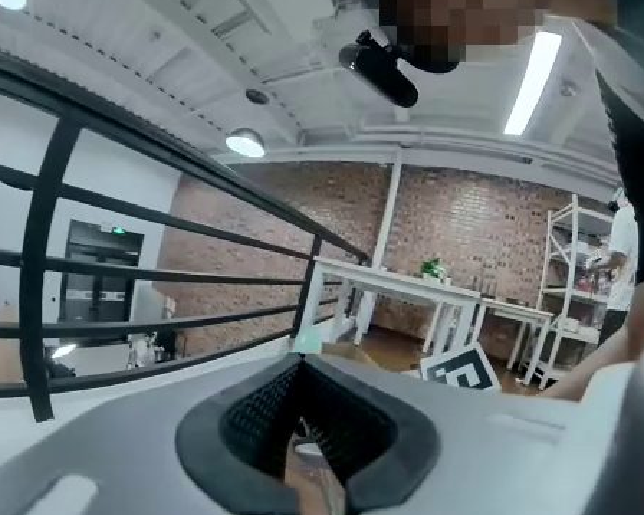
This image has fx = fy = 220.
Does the spot at pixel (348, 121) fall at a range of less than 2 m from the camera?
a: Yes
b: No
Answer: b
Does the spot at pixel (388, 153) sit beyond the 5 m mark from the camera?
a: Yes
b: No
Answer: b
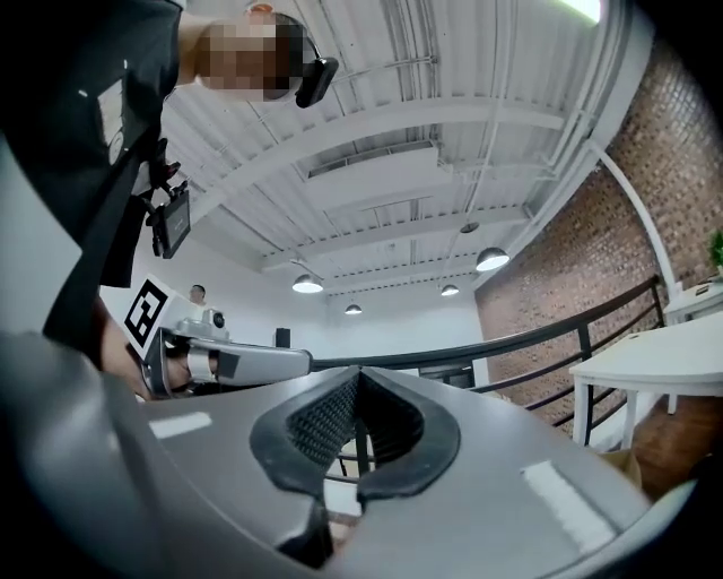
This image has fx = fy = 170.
Does the spot at pixel (290, 217) fall at a range of less than 4 m from the camera?
a: No
b: Yes
Answer: b
Does the spot at pixel (359, 222) sit beyond the 1 m mark from the camera?
a: No
b: Yes
Answer: b
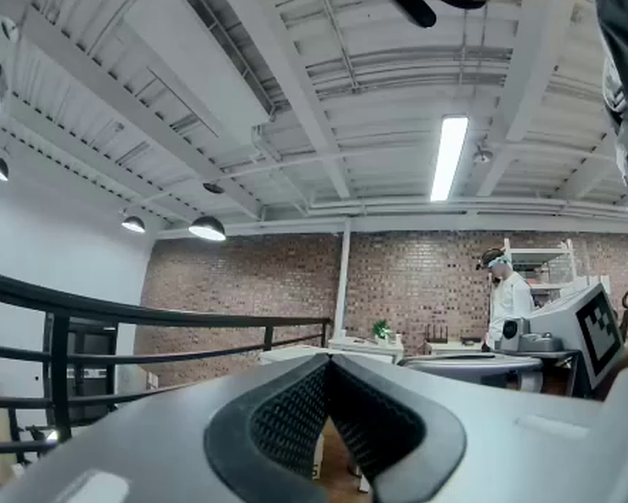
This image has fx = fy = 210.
Does the spot at pixel (239, 242) fall at a range of less than 2 m from the camera?
a: No
b: Yes
Answer: a
Does the spot at pixel (301, 100) sit beyond the 3 m mark from the camera?
a: No
b: Yes
Answer: a
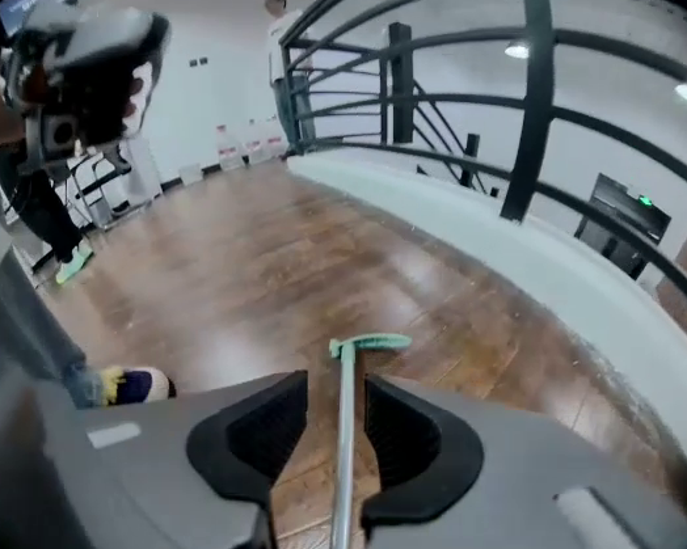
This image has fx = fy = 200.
Does the spot at pixel (319, 353) fall at a range of less than 0.1 m from the camera?
a: Yes
b: No
Answer: b
Does the spot at pixel (194, 157) sit beyond the 1 m mark from the camera?
a: No
b: Yes
Answer: b
